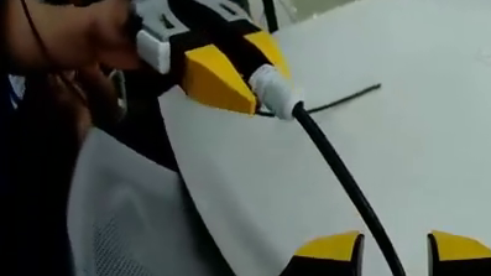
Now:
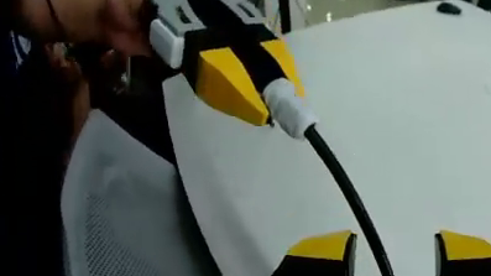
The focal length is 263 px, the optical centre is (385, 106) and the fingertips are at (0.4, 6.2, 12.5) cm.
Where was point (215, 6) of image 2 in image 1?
[197, 9]
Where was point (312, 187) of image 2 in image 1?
[312, 174]
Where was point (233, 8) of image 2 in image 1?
[214, 8]
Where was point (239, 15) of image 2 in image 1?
[221, 14]
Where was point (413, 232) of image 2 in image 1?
[413, 211]
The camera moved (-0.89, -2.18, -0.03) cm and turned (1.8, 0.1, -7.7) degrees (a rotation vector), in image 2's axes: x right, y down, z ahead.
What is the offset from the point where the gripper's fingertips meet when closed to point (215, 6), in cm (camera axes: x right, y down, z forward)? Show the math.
Same point in image 1: (197, 9)
Lens distortion: too large to triangulate
Depth by eye ≈ 14.1 cm
Right of the camera ≈ -11.5 cm
Down from the camera ≈ -6.8 cm
Offset = (right, down, depth) - fingertips = (-11.5, -6.8, 14.1) - (0.4, 6.2, 12.5) = (-11.9, -13.0, 1.6) cm
Between the fingers? no
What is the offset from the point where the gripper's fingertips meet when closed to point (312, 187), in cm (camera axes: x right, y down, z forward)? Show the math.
Same point in image 1: (312, 174)
Lens distortion: too large to triangulate
Depth by eye ≈ 31.3 cm
Right of the camera ≈ -9.3 cm
Down from the camera ≈ 10.3 cm
Offset = (right, down, depth) - fingertips = (-9.3, 10.3, 31.3) - (0.4, 6.2, 12.5) = (-9.7, 4.1, 18.8) cm
Between the fingers? no
